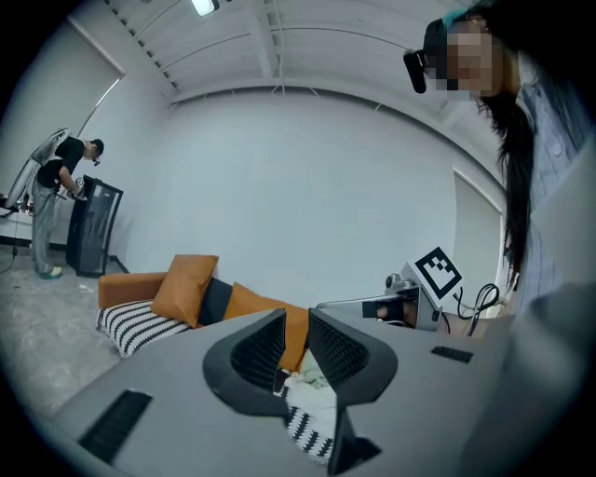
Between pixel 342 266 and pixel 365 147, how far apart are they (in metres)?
1.050

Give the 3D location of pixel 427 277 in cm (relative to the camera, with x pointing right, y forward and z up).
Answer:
(14.8, 12.6, -4.3)

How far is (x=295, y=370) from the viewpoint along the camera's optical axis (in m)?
0.640

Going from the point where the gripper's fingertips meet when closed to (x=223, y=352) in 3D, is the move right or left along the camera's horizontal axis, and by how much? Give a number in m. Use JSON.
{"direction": "left", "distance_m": 0.043}

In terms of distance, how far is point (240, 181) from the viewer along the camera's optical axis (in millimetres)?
1069

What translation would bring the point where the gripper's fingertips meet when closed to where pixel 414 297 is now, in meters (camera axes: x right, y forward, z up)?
(0.124, 0.017, -0.013)

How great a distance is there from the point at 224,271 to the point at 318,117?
1.623 meters

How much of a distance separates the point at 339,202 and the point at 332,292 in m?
0.642

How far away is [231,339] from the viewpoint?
61 mm

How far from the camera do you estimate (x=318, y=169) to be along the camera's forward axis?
104.1 cm

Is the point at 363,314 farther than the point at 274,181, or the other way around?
the point at 274,181

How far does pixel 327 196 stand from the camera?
1.009 m

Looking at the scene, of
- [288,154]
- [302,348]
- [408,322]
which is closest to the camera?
[408,322]

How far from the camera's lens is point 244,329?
0.073 meters

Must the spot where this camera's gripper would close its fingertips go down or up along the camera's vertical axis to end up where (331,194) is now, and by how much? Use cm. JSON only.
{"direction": "up", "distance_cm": 39.5}

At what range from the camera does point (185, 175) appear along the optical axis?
44.38 inches

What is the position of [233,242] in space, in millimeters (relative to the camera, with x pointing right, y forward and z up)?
(-499, 1004, -21)

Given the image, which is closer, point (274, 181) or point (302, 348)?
point (302, 348)

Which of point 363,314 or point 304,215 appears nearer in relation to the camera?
point 363,314

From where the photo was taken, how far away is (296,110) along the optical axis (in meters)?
1.143

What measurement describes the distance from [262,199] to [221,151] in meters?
0.736

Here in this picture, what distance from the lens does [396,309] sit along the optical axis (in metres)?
0.138

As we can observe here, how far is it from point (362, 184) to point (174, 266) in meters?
1.534

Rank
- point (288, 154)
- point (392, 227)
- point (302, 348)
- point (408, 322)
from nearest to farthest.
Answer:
point (408, 322)
point (302, 348)
point (392, 227)
point (288, 154)

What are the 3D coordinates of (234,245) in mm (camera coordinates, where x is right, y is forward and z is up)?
(-490, 1001, -42)

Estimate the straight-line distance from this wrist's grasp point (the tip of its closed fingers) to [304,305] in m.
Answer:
0.897

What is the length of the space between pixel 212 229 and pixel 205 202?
0.271 m
